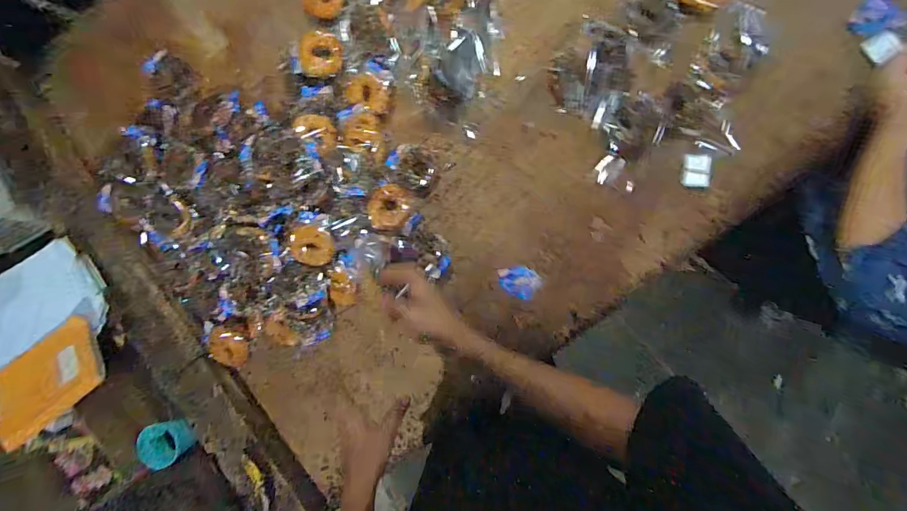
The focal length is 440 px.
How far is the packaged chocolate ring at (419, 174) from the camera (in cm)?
87.9
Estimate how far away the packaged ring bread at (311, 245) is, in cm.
84.5
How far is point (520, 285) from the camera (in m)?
0.86
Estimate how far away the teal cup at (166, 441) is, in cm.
87.4
